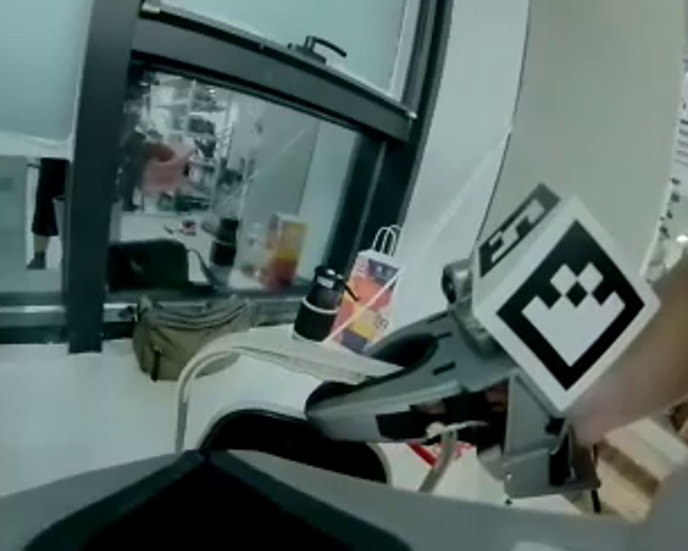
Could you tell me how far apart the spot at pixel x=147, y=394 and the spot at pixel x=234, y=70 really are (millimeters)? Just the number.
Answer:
689
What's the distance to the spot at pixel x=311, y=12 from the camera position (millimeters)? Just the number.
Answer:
756
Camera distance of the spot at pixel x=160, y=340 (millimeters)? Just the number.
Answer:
549
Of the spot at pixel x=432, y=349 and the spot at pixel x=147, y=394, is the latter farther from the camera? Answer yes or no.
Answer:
yes
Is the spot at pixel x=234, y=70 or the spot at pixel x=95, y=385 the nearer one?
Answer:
spot at pixel x=95, y=385
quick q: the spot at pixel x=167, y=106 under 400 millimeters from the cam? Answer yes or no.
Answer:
no
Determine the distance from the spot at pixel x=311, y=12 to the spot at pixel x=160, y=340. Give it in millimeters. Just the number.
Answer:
858
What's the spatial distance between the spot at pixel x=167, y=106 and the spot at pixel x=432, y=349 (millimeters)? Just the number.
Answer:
835
